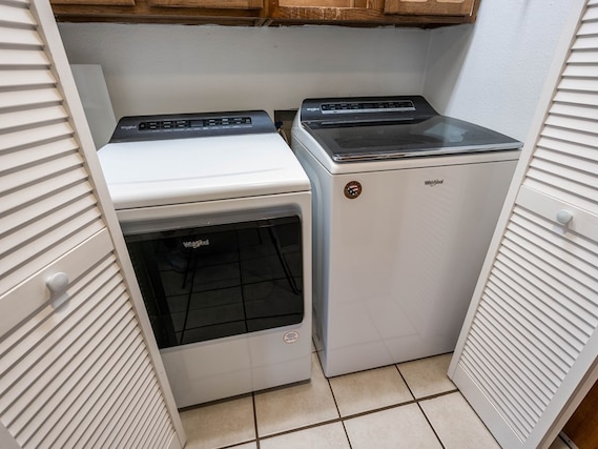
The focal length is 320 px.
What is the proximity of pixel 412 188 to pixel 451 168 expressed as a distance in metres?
0.15

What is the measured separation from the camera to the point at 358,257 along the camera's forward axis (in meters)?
1.15

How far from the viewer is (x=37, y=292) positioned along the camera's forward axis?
0.59 m

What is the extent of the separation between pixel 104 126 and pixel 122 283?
98 cm

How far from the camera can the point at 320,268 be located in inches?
53.2

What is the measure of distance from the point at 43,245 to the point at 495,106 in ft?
5.08

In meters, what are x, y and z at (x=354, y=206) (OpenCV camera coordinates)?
(0.18, -0.06, 1.05)

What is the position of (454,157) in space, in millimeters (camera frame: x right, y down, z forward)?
(519, -224, 1060)

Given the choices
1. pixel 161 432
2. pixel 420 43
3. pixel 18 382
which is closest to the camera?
pixel 18 382

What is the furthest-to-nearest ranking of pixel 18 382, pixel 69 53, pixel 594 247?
pixel 69 53 → pixel 594 247 → pixel 18 382

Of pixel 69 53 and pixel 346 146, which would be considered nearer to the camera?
pixel 346 146

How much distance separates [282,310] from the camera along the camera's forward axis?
1.16 metres

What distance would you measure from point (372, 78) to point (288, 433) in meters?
1.69

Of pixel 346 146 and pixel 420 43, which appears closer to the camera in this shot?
pixel 346 146

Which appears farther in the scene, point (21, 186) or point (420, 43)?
point (420, 43)

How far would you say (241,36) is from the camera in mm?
1470

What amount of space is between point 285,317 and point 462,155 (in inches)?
32.8

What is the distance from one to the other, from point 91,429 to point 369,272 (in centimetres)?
90

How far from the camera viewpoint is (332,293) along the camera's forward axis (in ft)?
3.95

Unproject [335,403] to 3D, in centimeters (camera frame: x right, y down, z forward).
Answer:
(16, 76, 136)

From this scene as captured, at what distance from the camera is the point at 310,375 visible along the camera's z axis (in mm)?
1418

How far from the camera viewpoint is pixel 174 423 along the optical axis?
1128 mm

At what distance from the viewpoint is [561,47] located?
786 mm
